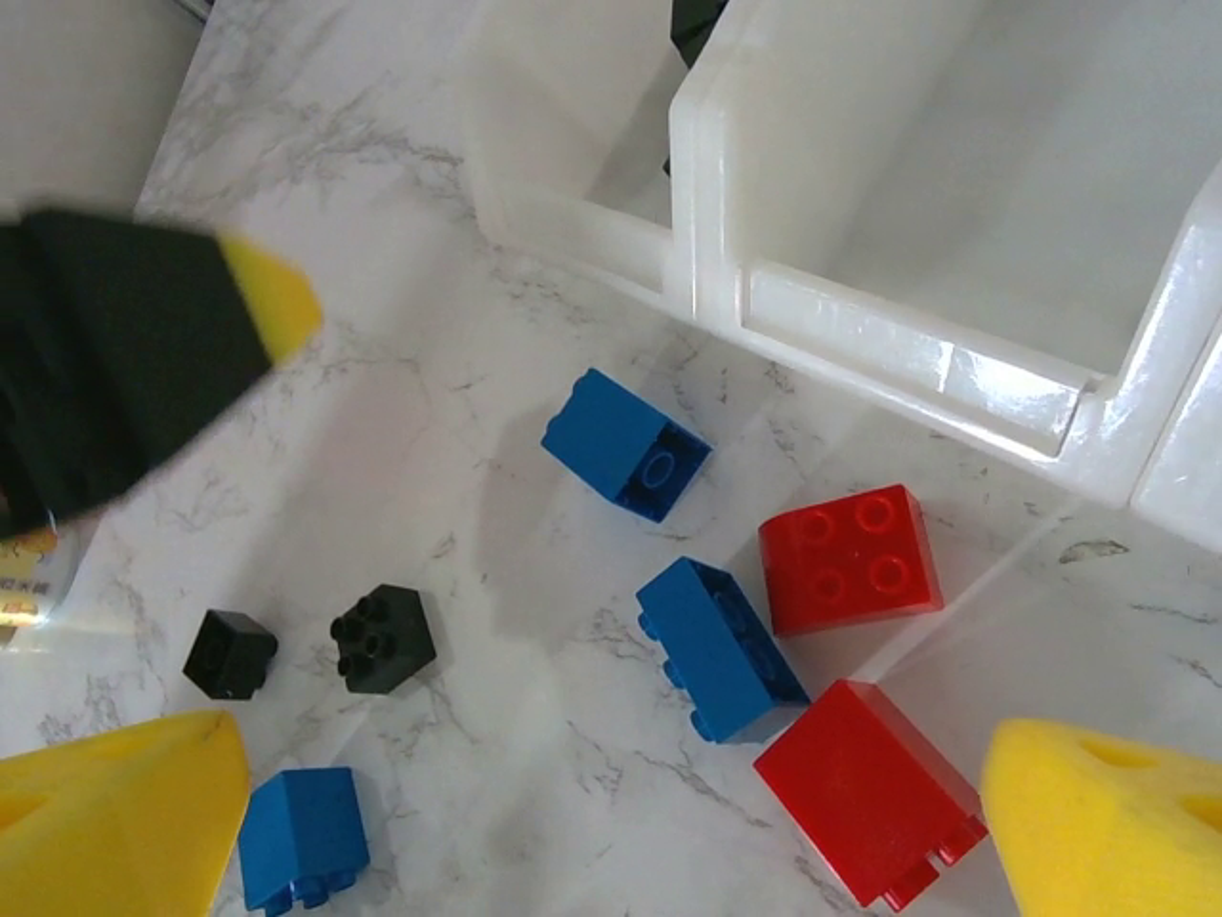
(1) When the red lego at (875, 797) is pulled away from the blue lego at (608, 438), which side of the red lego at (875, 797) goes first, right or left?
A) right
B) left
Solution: A
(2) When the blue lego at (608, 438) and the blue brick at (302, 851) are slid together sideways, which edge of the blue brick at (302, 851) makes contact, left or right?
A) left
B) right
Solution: B
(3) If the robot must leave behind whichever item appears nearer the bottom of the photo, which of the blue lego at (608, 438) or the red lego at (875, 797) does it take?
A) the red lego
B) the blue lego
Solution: B
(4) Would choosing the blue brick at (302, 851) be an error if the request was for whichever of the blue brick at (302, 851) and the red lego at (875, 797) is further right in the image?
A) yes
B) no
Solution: A
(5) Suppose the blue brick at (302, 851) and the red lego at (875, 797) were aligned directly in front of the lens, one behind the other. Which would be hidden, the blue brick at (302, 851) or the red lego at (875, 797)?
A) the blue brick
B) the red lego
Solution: A
